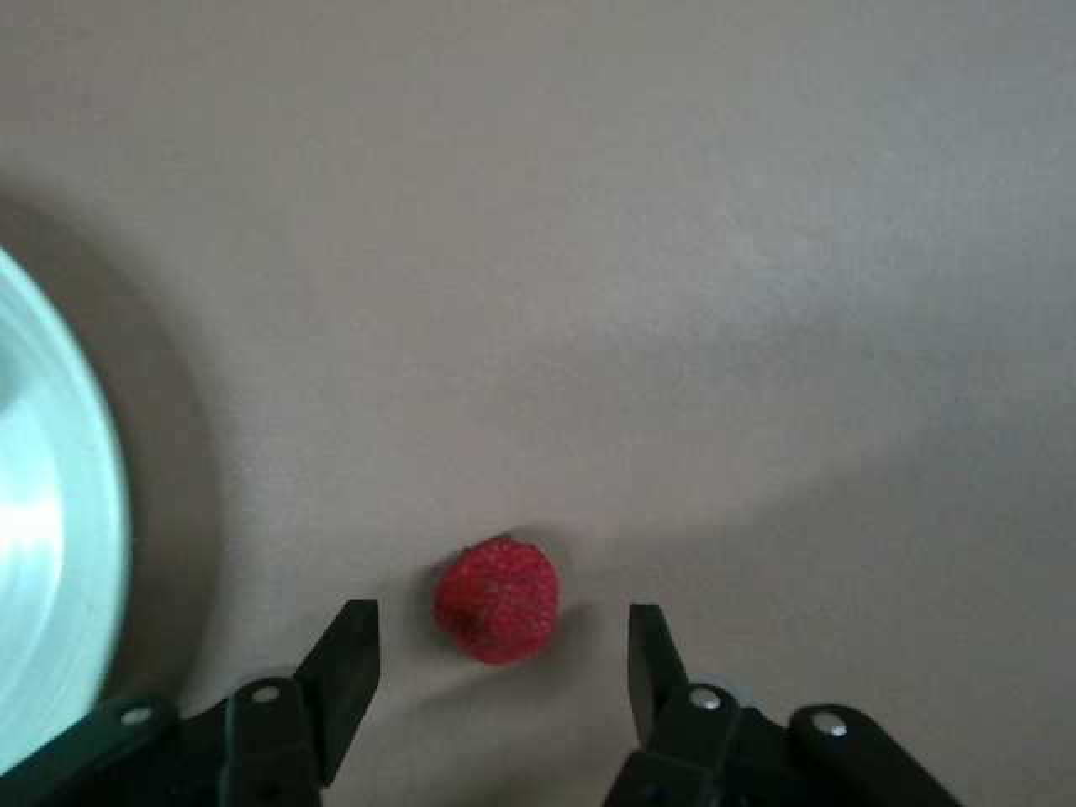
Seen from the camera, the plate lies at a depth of 16.5 centimetres.
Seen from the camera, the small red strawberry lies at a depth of 16.3 centimetres.
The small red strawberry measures 3.1 centimetres across.
